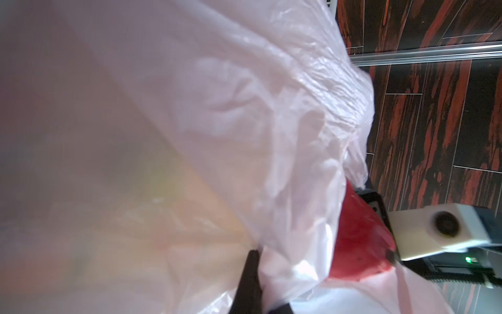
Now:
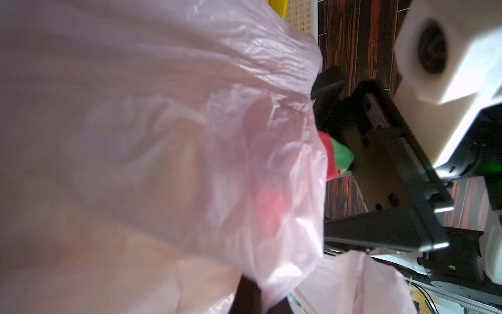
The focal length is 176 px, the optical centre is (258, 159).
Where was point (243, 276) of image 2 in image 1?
moved
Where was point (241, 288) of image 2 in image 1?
moved
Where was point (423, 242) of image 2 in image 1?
moved
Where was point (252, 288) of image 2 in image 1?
moved
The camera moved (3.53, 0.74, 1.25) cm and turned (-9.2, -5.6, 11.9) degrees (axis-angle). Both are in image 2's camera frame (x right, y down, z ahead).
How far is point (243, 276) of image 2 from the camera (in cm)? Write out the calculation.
Same point in image 1: it moved, so can't triangulate
Depth by eye ≈ 6.4 cm
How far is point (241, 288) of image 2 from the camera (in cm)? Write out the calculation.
Same point in image 1: it moved, so can't triangulate
Depth by eye ≈ 6.1 cm
